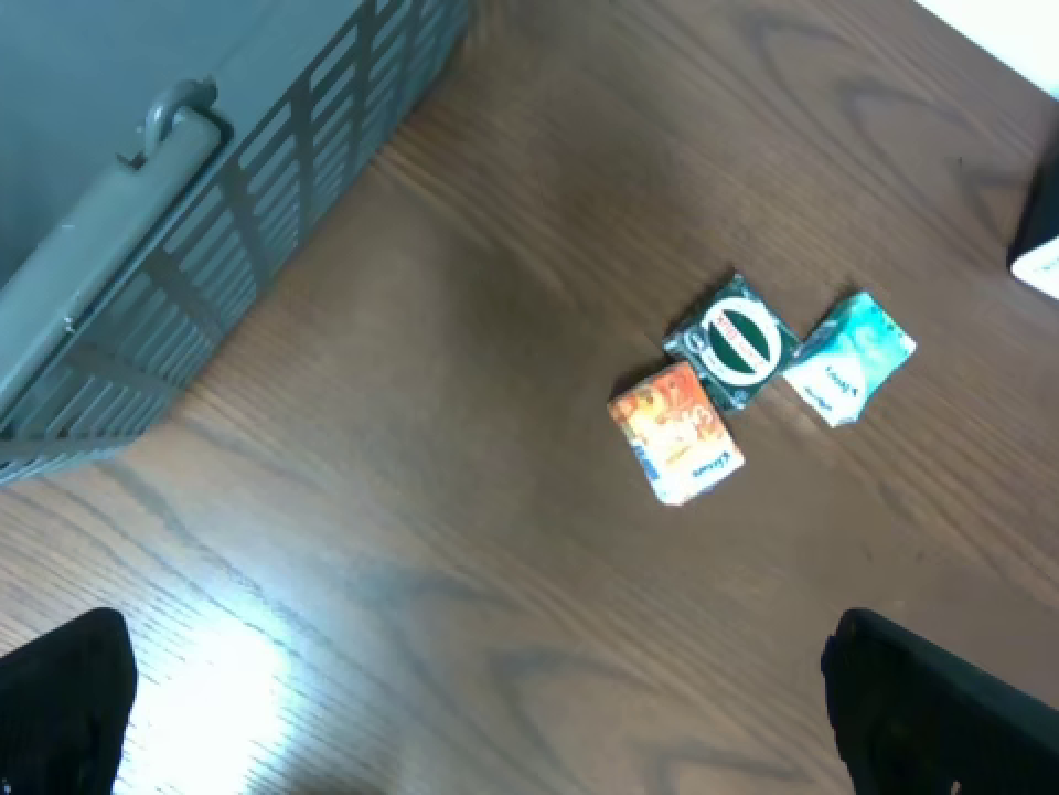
### Give me the width of the package at (x=667, y=416), please. Give it in inches. Tell me briefly.
Looks like 2.1 inches.

